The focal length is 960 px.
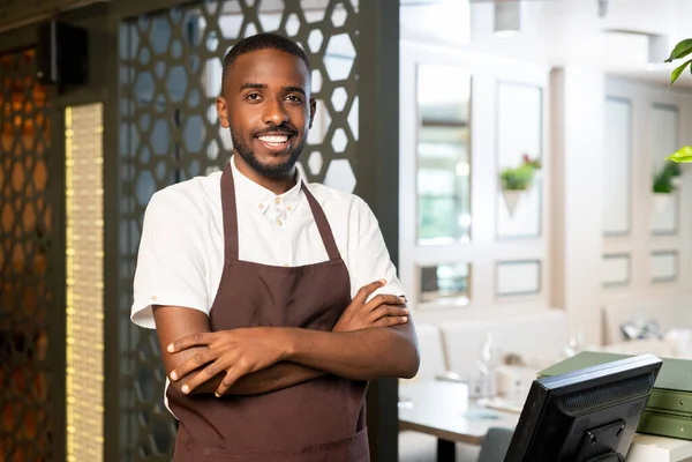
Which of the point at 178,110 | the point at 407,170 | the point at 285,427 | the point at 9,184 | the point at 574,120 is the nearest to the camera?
the point at 285,427

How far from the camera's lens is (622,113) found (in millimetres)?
8453

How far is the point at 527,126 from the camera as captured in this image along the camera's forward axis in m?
7.46

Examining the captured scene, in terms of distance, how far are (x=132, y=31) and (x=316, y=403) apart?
263 centimetres

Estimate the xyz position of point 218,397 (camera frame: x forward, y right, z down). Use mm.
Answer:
(1901, -252, 330)

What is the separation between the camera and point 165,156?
12.9 ft

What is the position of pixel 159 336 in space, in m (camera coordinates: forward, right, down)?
(1.88, -0.36, 0.21)

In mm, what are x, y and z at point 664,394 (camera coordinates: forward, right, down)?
(1999, 664, 340)

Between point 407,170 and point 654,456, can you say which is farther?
point 407,170

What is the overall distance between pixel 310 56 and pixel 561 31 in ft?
10.9

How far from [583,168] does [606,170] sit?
26.8 inches

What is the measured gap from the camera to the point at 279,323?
6.34 feet

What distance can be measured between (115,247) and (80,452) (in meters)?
1.01

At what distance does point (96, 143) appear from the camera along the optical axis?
418 cm

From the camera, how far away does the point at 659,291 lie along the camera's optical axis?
350 inches

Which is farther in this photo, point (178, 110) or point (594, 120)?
point (594, 120)

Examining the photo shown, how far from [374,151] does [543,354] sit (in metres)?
4.34

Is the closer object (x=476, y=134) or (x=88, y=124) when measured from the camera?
(x=88, y=124)

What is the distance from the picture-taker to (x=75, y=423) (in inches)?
172

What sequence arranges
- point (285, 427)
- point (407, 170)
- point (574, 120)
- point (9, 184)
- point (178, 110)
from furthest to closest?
point (574, 120) → point (407, 170) → point (9, 184) → point (178, 110) → point (285, 427)

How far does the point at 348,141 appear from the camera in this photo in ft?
10.1

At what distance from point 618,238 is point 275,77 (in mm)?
7011

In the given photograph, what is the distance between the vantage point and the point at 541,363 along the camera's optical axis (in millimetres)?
5957
